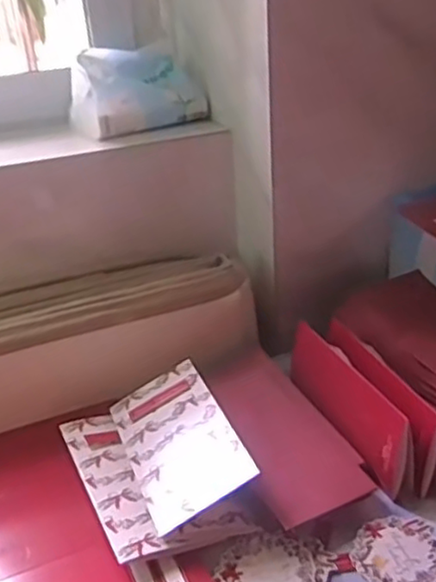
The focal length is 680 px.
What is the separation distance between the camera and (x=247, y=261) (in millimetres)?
765

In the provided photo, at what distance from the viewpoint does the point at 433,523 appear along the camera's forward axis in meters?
0.518

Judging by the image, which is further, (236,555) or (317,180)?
(317,180)

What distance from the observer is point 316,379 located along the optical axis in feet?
2.041

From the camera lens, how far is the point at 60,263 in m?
0.725

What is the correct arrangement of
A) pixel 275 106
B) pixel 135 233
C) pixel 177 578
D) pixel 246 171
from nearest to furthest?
pixel 177 578
pixel 275 106
pixel 246 171
pixel 135 233

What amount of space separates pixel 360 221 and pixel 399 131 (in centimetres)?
10.7

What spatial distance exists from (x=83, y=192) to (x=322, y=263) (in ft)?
1.288

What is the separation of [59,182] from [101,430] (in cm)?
45.7

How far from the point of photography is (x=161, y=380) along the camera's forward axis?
0.637 m

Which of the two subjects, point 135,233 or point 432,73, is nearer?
point 432,73

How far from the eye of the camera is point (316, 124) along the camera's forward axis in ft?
2.223

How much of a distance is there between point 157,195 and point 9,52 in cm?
33.7

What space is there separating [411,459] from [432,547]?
2.72 inches

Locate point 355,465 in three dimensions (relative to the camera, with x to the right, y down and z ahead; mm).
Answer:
(115, 146, 554)

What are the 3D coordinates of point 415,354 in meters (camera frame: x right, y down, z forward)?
(0.178, 0.057, 0.597)

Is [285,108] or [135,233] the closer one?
[285,108]

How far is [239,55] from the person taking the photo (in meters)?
0.662

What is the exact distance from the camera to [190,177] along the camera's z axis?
926 mm

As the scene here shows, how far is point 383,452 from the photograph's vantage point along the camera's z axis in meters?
0.538

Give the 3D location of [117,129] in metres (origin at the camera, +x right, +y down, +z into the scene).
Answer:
(-0.102, -0.166, 0.717)

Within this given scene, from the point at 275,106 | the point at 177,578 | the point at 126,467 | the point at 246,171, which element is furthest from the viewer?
the point at 246,171

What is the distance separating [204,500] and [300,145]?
14.23 inches
